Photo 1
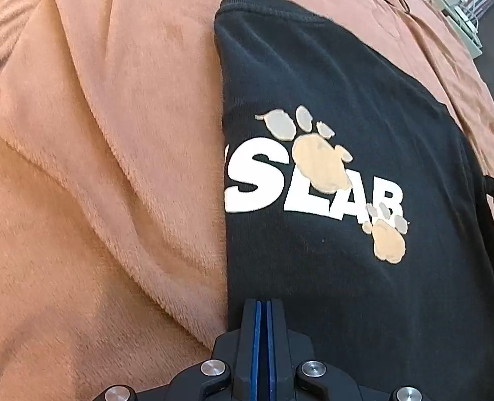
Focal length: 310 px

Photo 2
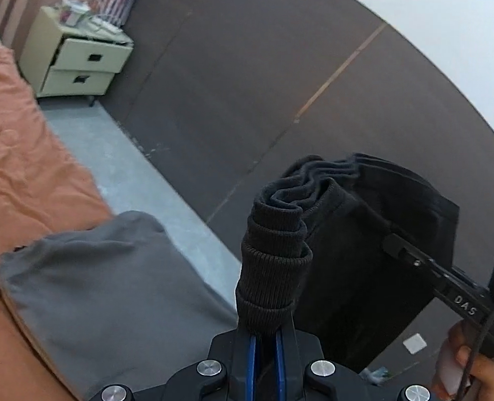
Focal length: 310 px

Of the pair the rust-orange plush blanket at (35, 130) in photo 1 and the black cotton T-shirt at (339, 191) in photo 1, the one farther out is the black cotton T-shirt.
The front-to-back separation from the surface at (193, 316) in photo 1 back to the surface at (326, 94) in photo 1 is 6.8 cm.
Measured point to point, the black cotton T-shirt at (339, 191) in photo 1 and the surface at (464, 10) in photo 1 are 157.5 cm apart.
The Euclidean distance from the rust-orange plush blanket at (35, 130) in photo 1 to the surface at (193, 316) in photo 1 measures 10.5 cm.
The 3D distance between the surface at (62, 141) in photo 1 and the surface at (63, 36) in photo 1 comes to 7.3 cm.
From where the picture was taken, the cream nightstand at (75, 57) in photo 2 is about 108.3 cm away.
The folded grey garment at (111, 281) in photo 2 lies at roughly 36.8 cm from the camera.
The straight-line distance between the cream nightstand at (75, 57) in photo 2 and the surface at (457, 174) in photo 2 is 160.8 cm.
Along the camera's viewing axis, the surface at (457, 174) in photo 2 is 92.9 cm out.
